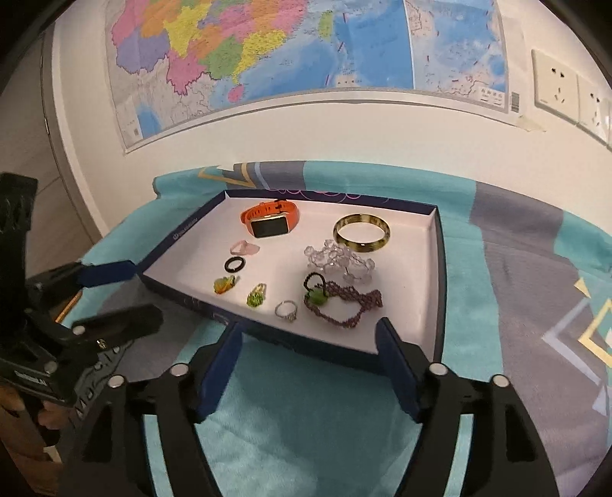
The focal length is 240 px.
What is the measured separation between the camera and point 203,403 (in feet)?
0.206

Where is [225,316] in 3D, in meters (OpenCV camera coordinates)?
(-0.062, 0.039, 0.167)

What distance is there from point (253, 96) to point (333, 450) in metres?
0.437

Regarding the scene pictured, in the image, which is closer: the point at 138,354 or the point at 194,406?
the point at 194,406

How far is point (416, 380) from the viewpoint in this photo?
6.8 cm

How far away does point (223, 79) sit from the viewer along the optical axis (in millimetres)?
287

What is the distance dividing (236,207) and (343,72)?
0.248 m

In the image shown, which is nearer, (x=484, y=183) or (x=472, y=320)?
(x=472, y=320)

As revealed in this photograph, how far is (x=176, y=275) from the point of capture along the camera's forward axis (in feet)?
0.782

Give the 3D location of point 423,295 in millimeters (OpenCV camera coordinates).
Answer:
(98, 26, 181)

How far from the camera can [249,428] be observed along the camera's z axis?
12.1cm

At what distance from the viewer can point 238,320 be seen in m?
0.162

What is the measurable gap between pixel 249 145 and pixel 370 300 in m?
0.333

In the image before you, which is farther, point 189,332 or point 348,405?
point 189,332

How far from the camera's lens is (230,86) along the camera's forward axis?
294 mm

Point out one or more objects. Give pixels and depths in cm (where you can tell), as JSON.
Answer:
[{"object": "big wall map", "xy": [268, 57]}, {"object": "silver ring", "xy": [287, 310]}, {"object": "clear bead bracelet", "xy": [340, 260]}, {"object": "shallow box lid", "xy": [440, 275], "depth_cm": 16.5}, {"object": "purple beaded bracelet", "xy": [344, 302]}]

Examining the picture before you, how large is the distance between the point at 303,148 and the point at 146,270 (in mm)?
282

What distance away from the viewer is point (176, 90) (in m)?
0.324
